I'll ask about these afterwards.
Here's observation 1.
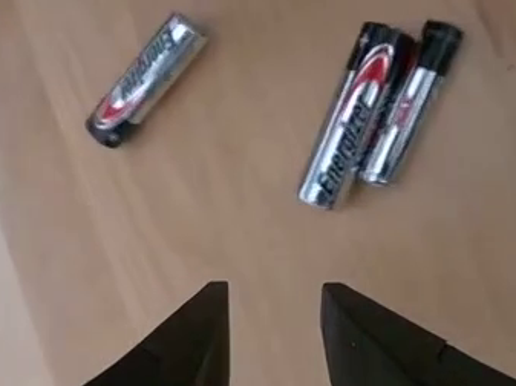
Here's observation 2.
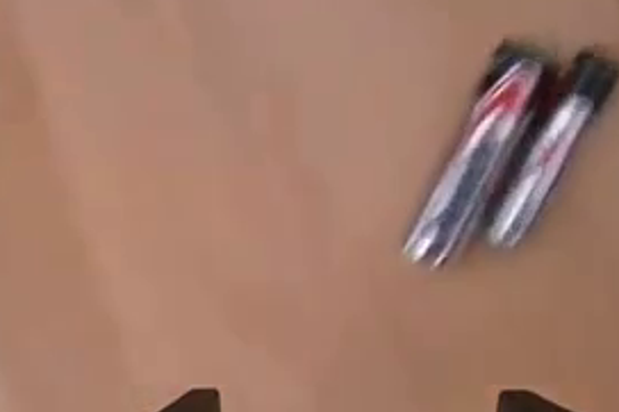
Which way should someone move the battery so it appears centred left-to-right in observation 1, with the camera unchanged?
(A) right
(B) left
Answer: (A)
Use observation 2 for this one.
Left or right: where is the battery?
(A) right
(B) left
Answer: (A)
